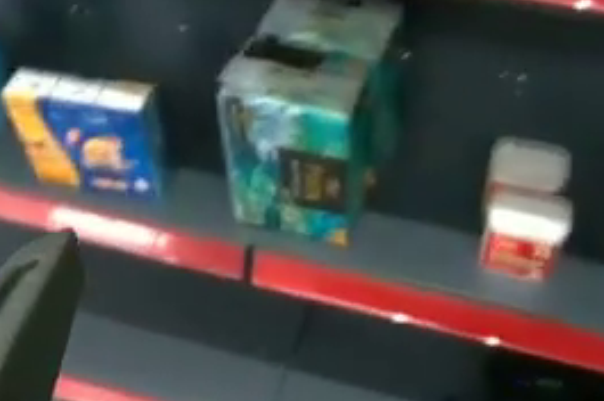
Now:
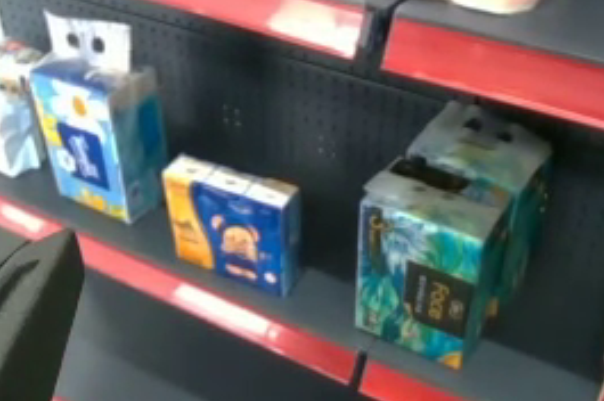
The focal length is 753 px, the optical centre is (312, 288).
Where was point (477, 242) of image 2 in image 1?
[343, 117]
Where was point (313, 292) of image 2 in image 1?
[187, 192]
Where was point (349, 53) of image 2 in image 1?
out of view
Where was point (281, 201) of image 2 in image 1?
[136, 104]
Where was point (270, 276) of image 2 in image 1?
[141, 183]
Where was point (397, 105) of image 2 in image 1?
out of view
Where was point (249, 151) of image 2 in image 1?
[88, 50]
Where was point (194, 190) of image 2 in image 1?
[42, 106]
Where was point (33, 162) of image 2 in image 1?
out of view
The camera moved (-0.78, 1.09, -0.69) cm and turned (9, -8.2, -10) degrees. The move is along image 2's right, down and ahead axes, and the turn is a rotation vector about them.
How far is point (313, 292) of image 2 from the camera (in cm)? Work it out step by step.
Same point in image 1: (187, 192)
Lens distortion: small
With the camera's turn undone = (187, 192) rotated by (-9, 8.2, 10) degrees = (304, 300)
Shift in x = 304 − 313 = -9 px, too small to triangulate
Estimated depth ≈ 89.2 cm
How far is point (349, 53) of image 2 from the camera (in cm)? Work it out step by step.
Same point in image 1: out of view, so can't triangulate
Estimated depth ≈ 59.4 cm
